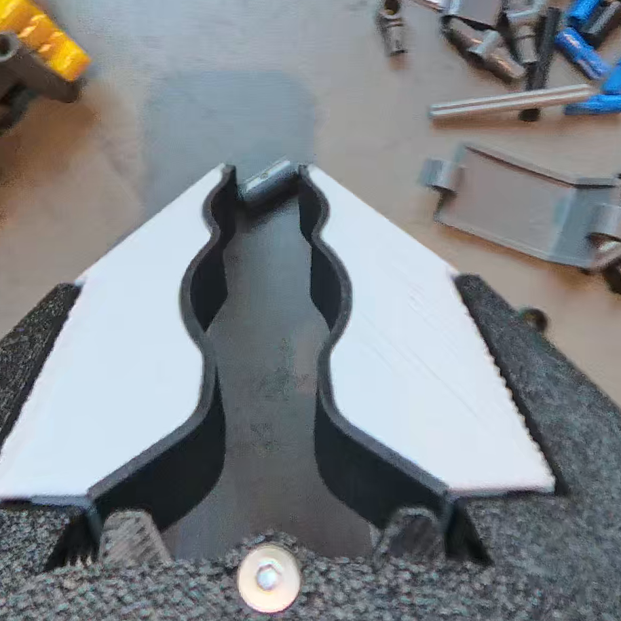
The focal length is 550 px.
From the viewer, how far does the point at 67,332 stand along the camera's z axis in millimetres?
83

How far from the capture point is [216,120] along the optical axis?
15.0 centimetres

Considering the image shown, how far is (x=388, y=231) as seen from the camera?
0.11 metres

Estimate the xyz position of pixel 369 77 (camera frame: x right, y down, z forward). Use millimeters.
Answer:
(17, -67, 149)

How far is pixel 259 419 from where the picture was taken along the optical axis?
159 millimetres

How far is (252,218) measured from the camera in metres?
0.15

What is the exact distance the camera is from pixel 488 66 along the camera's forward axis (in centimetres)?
14.6

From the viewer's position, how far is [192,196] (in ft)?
0.38

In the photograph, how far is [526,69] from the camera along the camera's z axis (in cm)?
14.7

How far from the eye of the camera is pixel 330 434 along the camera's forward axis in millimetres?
77
